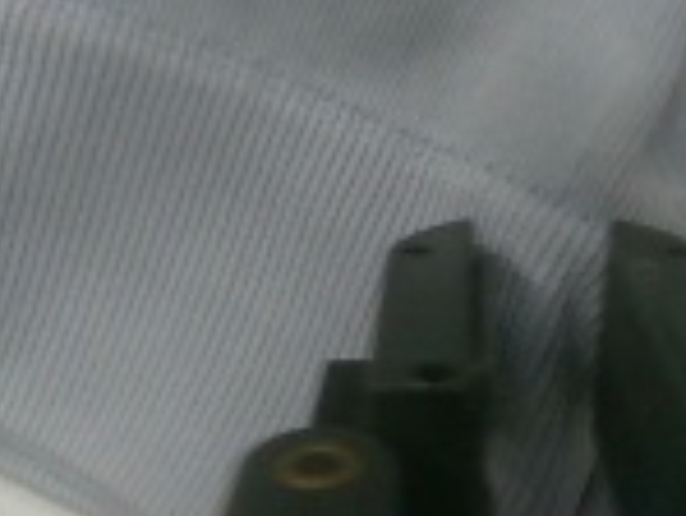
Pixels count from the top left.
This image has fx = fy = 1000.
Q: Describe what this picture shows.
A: A blurry close-up shows the dark fingers of a gripper in front of grey ribbed fabric with a seam running across it.
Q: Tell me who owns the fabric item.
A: Can't tell from the photo.
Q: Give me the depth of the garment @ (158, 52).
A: 96 mm, roughly.
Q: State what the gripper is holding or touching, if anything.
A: Nothing is clearly held between the gripper's fingers, and it isn't clear whether they are touching the grey fabric.
